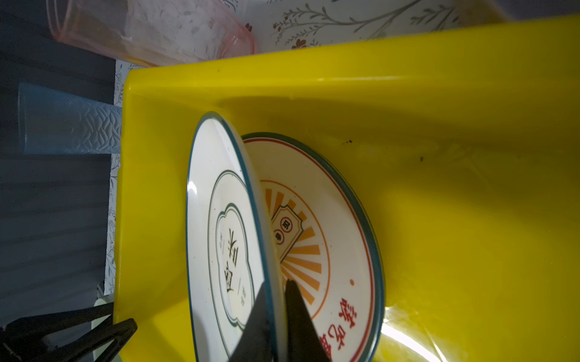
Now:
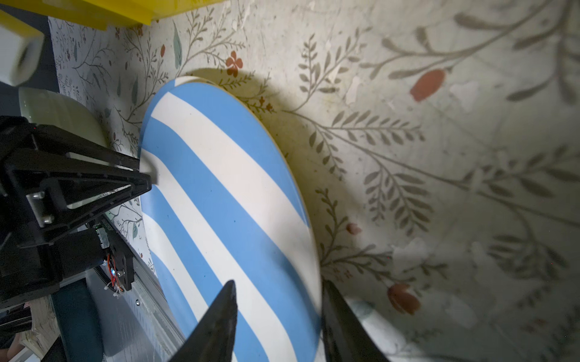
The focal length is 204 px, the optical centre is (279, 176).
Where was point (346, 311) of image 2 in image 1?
on the gripper
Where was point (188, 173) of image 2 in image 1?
out of view
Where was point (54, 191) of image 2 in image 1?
out of view
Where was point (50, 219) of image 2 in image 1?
out of view
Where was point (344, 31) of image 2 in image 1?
out of view
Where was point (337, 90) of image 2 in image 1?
out of view
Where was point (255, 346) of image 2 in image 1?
out of view
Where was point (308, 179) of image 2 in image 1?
out of view
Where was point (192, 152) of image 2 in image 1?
out of view
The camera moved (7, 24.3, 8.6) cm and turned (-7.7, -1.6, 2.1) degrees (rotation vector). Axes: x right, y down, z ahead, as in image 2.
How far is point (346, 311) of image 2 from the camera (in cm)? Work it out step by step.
Match in image 1: it moves with the camera, so can't triangulate
Estimated depth ≈ 7.2 cm
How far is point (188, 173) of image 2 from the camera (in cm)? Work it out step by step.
Match in image 1: out of view, so can't triangulate
Estimated depth ≈ 15.6 cm
